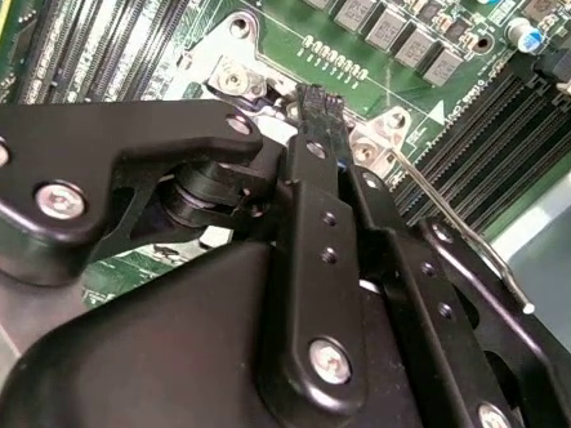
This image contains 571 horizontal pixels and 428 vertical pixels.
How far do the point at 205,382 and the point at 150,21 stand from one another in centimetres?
11.1

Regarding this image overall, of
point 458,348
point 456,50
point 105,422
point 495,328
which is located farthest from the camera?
point 456,50

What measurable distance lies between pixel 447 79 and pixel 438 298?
0.080 meters

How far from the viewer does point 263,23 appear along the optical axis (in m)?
0.144

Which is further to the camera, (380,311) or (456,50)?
(456,50)

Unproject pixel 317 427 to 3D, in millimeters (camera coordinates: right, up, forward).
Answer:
(4, -27, 65)

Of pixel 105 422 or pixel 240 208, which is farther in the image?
pixel 240 208

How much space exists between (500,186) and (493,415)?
121mm

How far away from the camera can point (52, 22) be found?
5.48 inches

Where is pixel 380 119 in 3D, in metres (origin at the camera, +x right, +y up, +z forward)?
(0.030, 0.030, 0.163)

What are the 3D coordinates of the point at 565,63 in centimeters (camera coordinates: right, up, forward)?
(7.4, 4.0, 13.5)

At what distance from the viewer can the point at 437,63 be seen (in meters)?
0.147

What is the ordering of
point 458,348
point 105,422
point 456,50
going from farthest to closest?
point 456,50, point 458,348, point 105,422

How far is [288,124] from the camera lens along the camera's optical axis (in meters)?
0.149

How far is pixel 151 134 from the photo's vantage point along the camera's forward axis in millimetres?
97

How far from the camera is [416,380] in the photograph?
8.2 centimetres

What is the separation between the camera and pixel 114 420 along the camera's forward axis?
55mm

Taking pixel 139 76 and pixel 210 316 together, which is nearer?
pixel 210 316

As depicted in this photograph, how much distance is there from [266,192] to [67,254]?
5.8 cm

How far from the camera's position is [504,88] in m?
0.154

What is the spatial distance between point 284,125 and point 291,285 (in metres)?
0.079

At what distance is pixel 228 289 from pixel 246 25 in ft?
0.303

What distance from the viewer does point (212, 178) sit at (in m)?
0.113
